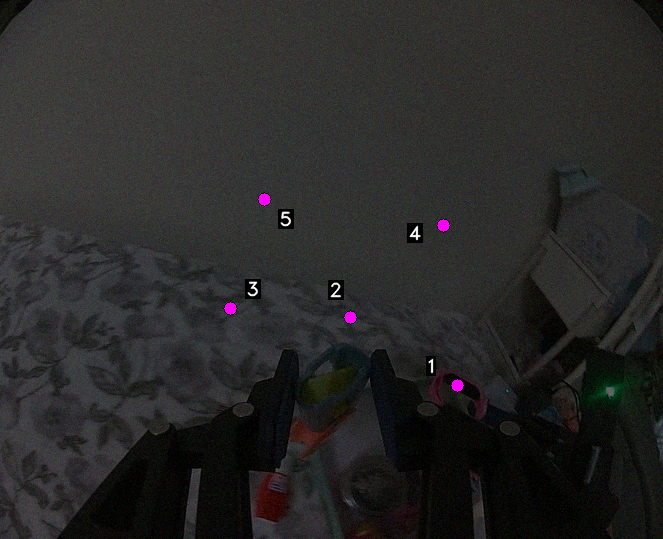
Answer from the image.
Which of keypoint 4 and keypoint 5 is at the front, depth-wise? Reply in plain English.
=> Keypoint 5.
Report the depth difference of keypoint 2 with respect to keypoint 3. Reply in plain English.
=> Keypoint 2 is 7.9 centimeters farther back.
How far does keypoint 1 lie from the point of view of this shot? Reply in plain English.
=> Its depth is about 23.0 centimeters.
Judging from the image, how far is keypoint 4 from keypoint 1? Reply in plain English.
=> 31.0 centimeters or so.
